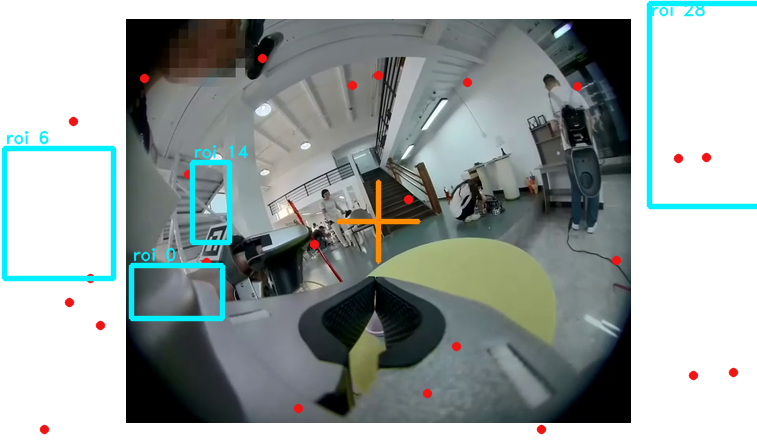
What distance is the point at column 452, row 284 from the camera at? 0.9 feet
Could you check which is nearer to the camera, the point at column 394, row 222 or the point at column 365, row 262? the point at column 365, row 262
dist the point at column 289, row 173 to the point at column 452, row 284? 27.0 feet
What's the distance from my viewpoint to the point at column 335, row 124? 18.7 feet
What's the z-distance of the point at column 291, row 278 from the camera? 0.6 feet
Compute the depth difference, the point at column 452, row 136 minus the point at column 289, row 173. -11.1 feet
